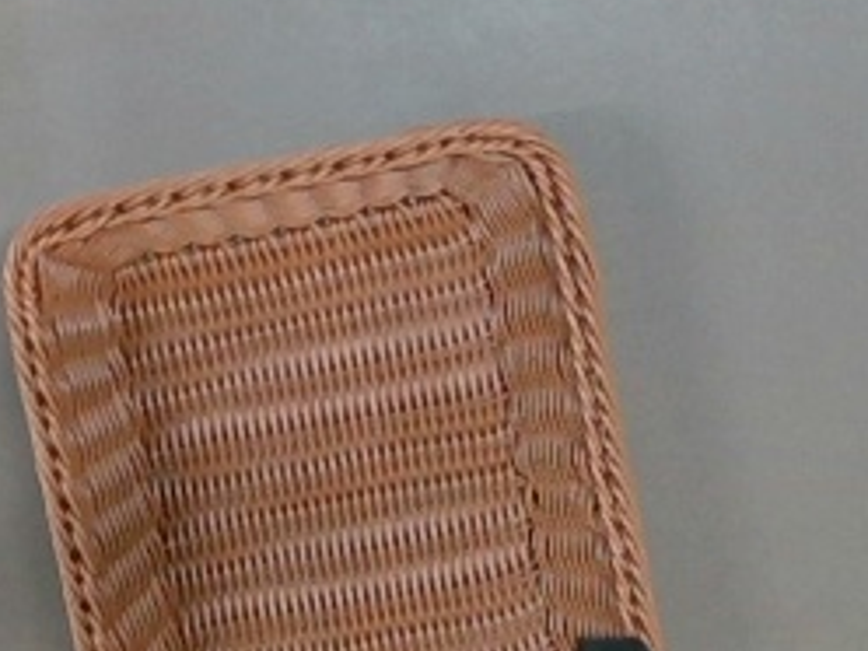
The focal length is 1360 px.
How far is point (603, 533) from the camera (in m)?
0.57
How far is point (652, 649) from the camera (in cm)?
57.2
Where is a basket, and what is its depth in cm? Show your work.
Location: (316, 376)
Endpoints: (68, 605), (631, 494)
Size in the image = sqrt((631 - 68)**2 + (605 - 494)**2) = 574 px
Physical size ~ 24.4 cm
Distance = focal length * physical size / size in the image = 1360 * 24.4 / 574 = 57.8 cm
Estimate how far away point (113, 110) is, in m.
0.63
